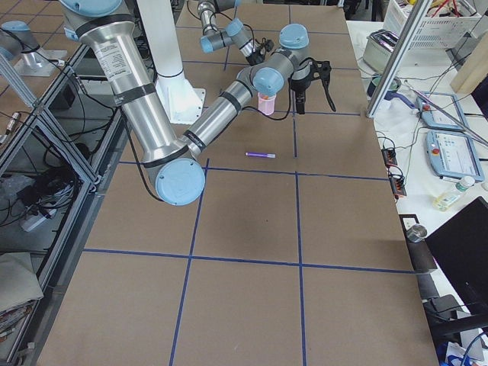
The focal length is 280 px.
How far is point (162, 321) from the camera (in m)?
0.904
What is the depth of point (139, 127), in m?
0.626
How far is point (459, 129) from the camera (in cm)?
150.6
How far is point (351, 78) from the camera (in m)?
1.630
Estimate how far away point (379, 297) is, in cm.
94.3
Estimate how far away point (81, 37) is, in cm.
55.3
